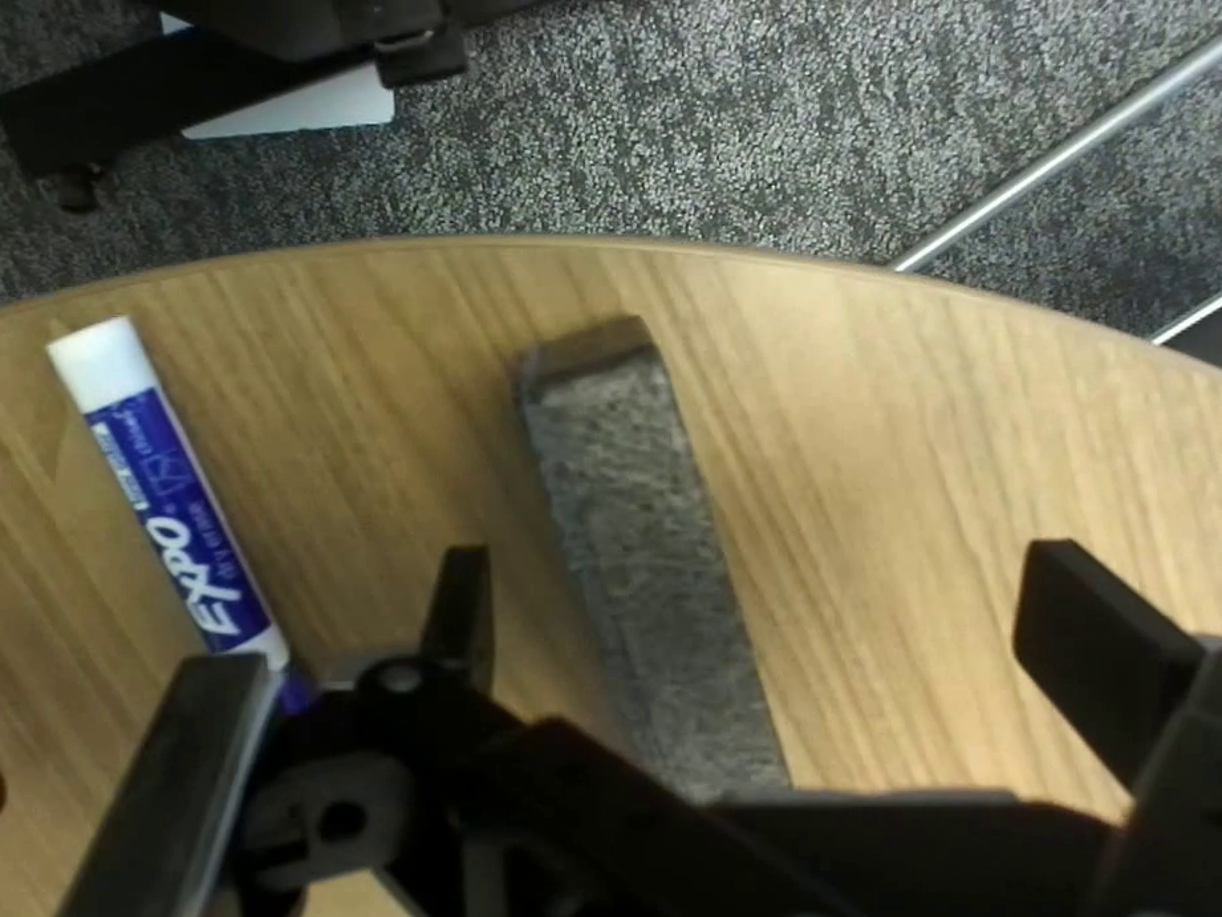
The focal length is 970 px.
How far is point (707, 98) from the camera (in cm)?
90.3
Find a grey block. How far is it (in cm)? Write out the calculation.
Location: (624, 486)
Endpoints: (581, 591), (720, 548)
Span in the image = √((720 - 581)² + (591 - 548)²) = 145 px
Physical span ≈ 2.9 cm
Distance from the camera = focal length × physical span / span in the image = 970 × 2.9 / 145 = 19.4 cm
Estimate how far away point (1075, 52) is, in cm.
88.6
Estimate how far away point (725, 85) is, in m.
0.900
